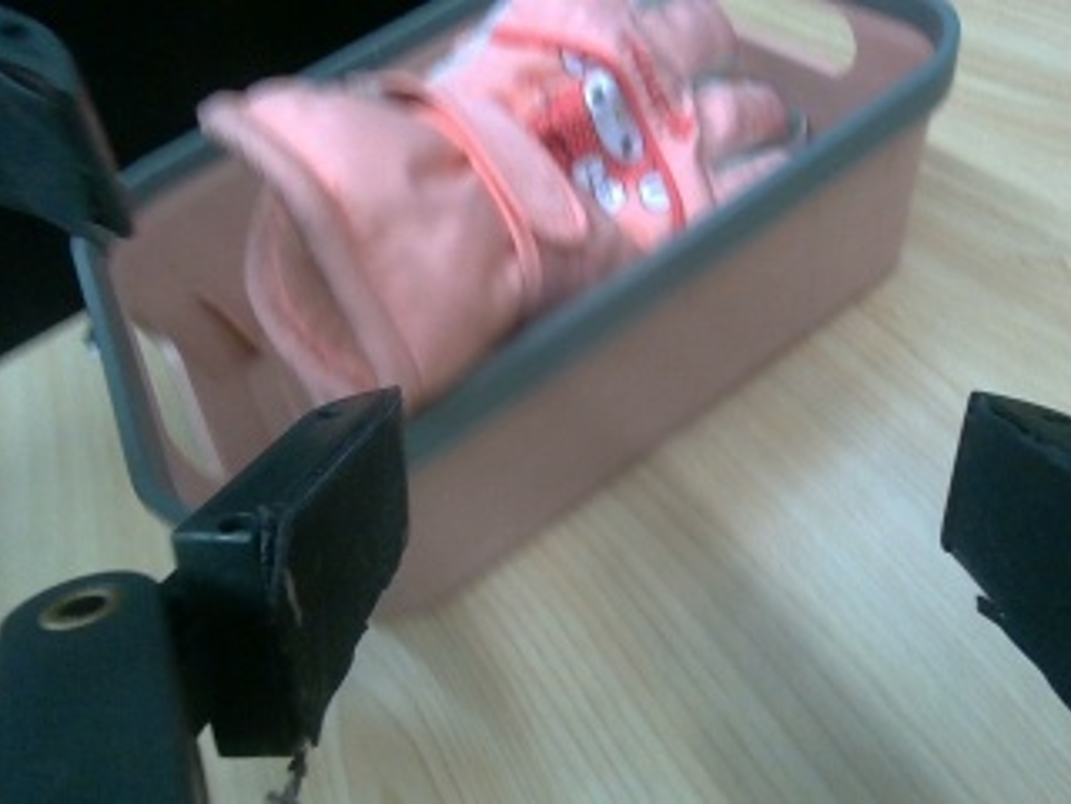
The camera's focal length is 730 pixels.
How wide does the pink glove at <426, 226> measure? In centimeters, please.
7.6 cm
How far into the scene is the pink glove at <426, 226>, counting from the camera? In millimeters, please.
160 mm
